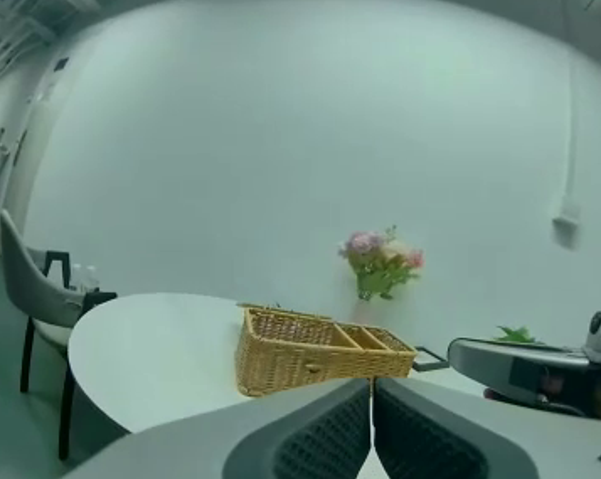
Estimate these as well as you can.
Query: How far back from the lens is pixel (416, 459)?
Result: 6.3 cm.
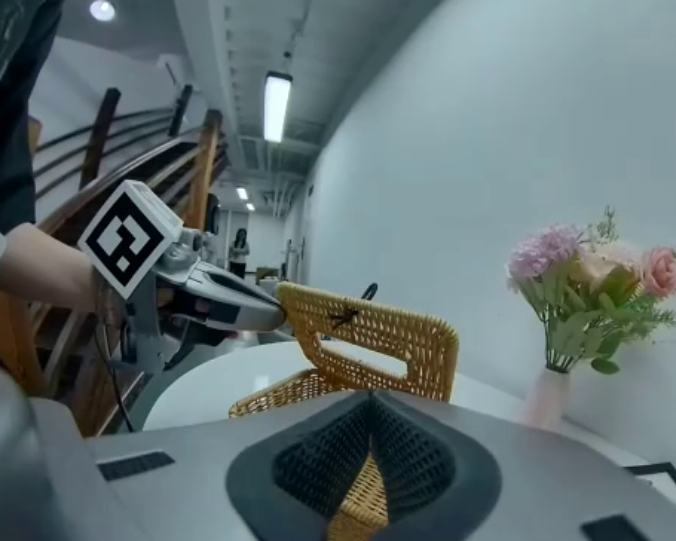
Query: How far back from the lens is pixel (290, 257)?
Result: 397.3 cm.
